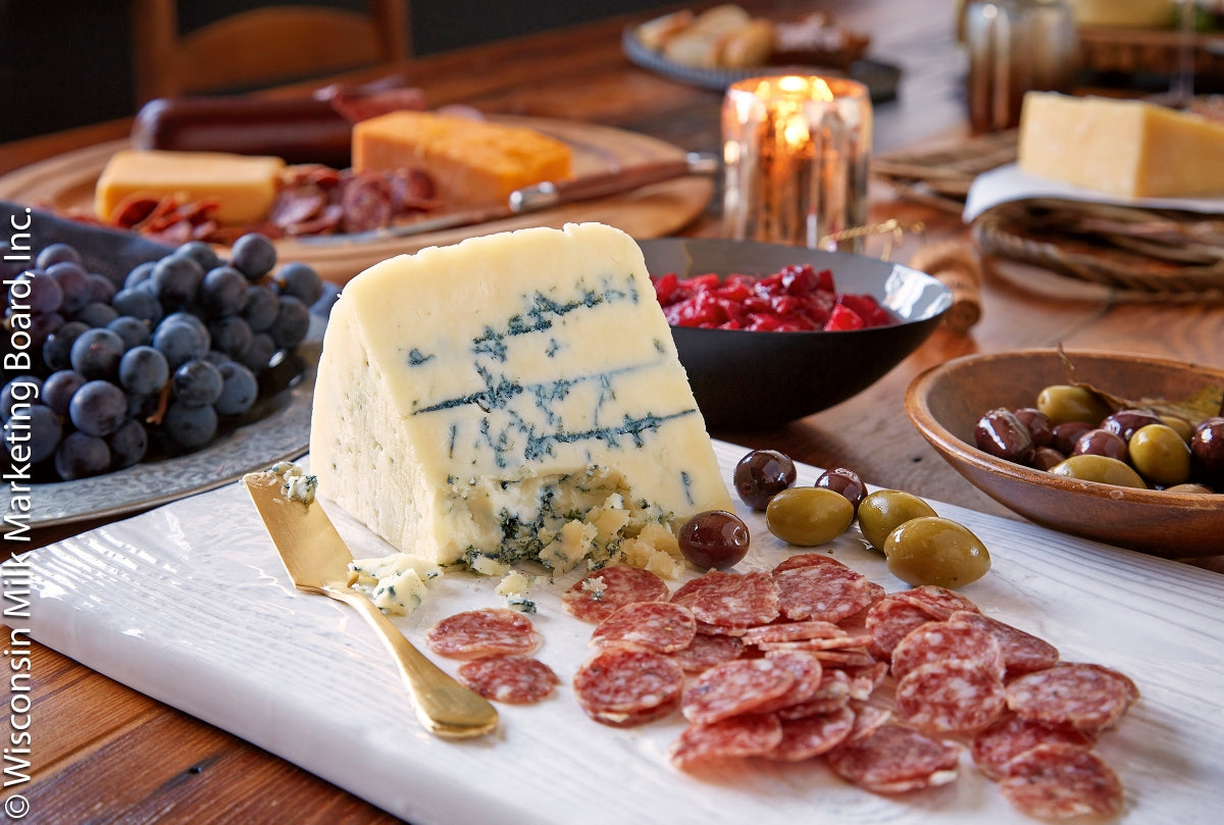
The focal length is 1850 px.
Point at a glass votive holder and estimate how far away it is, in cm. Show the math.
Position in the image: (796, 159)
Endpoints: (788, 243), (803, 74)
Size in pixels = sqrt((803 - 788)^2 + (243 - 74)^2) = 170 px
Physical size: about 8.0 cm
Distance from the camera = focal length * physical size / size in pixels = 1850 * 8.0 / 170 = 87.1 cm
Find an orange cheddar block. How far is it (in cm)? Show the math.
Position in the image: (460, 153)
Endpoints: (353, 141), (570, 168)
Size in pixels = sqrt((570 - 353)^2 + (168 - 141)^2) = 219 px
Physical size: about 12.1 cm
Distance from the camera = focal length * physical size / size in pixels = 1850 * 12.1 / 219 = 102.2 cm
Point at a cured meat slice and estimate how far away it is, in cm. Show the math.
Position in the image: (895, 760)
Endpoints: (825, 758), (959, 760)
Size in pixels = sqrt((959 - 825)^2 + (760 - 758)^2) = 134 px
Physical size: about 3.5 cm
Distance from the camera = focal length * physical size / size in pixels = 1850 * 3.5 / 134 = 48.3 cm
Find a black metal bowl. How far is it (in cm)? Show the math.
Position in the image: (794, 358)
Endpoints: (673, 338), (937, 323)
Size in pixels = sqrt((937 - 673)^2 + (338 - 323)^2) = 264 px
Physical size: about 9.6 cm
Distance from the camera = focal length * physical size / size in pixels = 1850 * 9.6 / 264 = 67.3 cm
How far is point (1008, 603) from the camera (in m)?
0.56
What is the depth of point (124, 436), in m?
0.63
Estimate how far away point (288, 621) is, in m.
0.54
